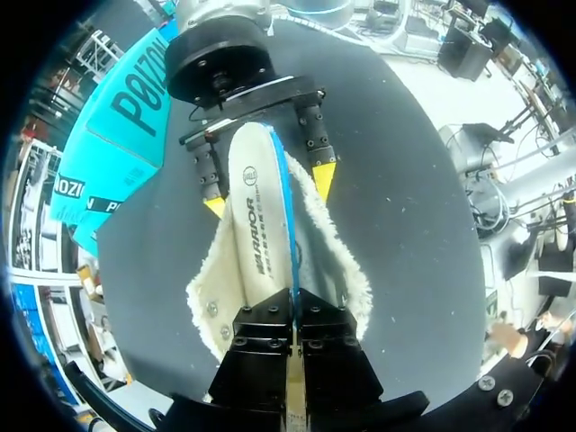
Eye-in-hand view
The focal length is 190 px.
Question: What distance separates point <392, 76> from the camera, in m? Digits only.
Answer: 0.19

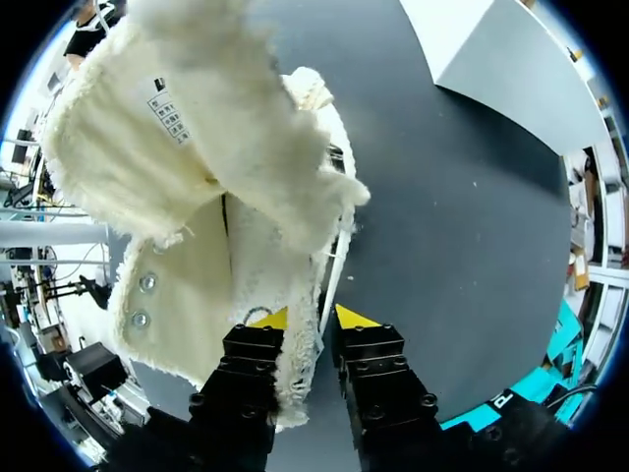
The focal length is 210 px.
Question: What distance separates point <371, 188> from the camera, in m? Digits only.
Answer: 0.15

